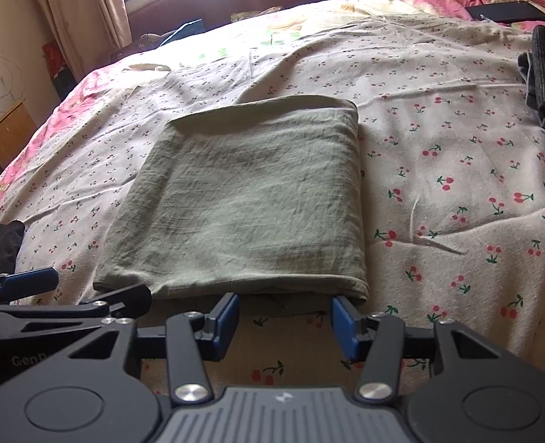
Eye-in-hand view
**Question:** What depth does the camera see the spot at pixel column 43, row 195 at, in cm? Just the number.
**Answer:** 43.0

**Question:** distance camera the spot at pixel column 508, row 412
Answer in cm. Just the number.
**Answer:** 3.9

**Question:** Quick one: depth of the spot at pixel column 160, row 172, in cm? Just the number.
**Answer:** 27.2

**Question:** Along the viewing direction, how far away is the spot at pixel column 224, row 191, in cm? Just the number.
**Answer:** 25.1

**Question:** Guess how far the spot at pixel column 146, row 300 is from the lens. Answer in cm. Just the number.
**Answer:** 17.7

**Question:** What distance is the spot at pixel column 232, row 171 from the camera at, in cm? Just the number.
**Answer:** 26.3

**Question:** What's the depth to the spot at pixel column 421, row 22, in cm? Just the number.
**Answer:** 49.6

